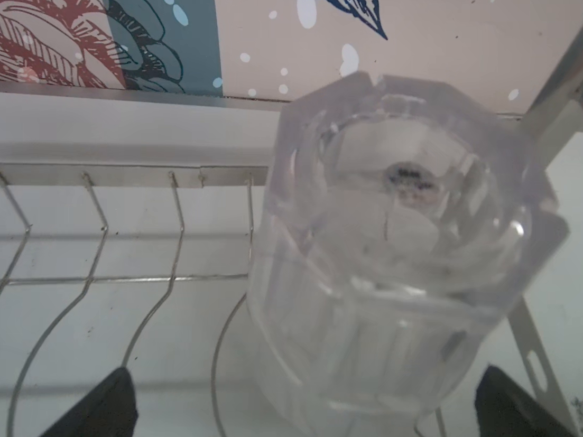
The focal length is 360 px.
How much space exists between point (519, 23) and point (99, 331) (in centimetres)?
36.1

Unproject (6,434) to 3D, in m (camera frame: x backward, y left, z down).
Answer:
(-0.174, 0.126, 0.088)

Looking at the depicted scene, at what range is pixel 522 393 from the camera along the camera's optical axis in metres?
0.082

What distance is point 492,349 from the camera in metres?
0.204

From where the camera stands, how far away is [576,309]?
218 mm

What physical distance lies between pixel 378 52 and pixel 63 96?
263 mm

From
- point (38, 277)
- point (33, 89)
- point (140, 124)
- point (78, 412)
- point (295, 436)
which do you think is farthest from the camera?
point (33, 89)

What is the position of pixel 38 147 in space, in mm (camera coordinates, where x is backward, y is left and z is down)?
(-259, 180, -49)

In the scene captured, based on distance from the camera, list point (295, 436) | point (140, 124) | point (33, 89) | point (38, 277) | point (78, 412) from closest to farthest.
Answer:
point (78, 412) → point (295, 436) → point (38, 277) → point (140, 124) → point (33, 89)

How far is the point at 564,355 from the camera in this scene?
20.4 centimetres

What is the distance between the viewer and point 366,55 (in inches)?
11.68

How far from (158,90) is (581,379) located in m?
0.366

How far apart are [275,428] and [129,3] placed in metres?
0.292

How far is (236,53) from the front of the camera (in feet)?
0.979

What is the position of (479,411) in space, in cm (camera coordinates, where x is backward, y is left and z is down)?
(-9.5, -4.9, 4.6)

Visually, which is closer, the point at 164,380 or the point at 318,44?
the point at 164,380

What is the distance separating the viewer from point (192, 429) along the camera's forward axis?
0.583 ft

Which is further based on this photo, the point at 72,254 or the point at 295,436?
the point at 72,254

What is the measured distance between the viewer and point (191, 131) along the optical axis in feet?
0.907

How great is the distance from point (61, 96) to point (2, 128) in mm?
45

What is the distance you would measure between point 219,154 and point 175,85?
0.104m

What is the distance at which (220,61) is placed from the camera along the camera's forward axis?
304 mm

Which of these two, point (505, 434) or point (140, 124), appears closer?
point (505, 434)
